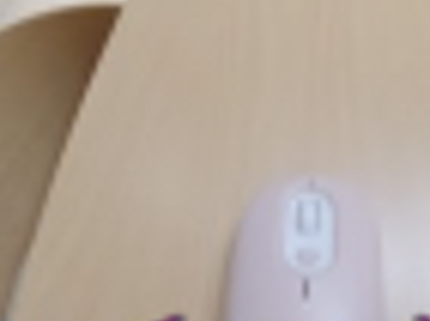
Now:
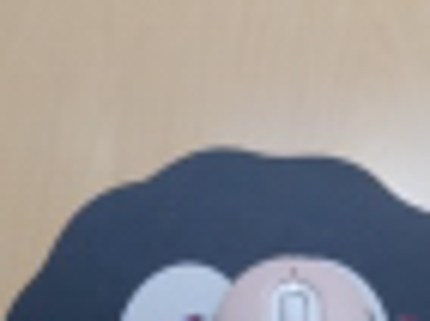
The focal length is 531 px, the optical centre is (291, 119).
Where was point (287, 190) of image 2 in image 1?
out of view
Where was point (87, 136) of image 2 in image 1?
out of view
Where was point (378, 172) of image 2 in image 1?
out of view
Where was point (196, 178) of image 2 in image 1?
out of view
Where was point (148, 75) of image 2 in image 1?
out of view
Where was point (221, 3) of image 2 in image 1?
out of view
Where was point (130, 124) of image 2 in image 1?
out of view
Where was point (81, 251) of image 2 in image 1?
out of view
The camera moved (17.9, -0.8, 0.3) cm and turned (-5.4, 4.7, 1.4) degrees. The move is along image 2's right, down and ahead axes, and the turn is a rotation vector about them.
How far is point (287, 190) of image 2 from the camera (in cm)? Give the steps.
Same point in image 1: out of view, so can't triangulate
Estimated depth: about 23.7 cm
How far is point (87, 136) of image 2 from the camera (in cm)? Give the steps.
Same point in image 1: out of view, so can't triangulate
Estimated depth: about 25.4 cm
